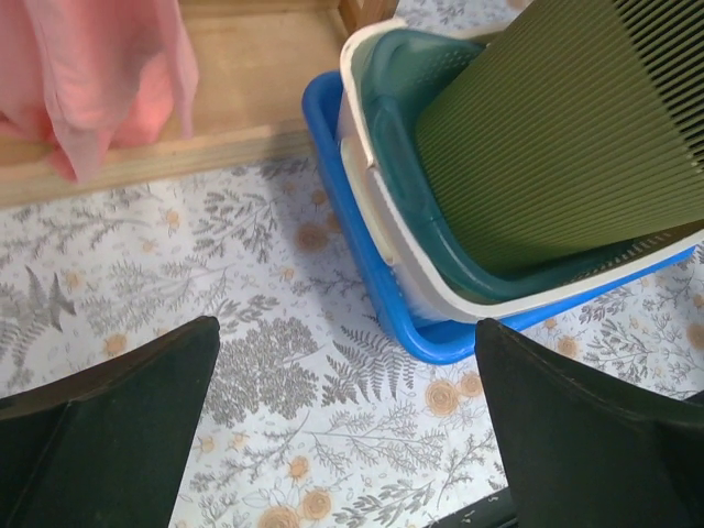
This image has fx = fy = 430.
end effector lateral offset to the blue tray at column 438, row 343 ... Right 3 inches
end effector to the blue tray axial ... 4 inches
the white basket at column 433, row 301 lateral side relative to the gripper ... Right
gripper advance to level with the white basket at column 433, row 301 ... 4 inches
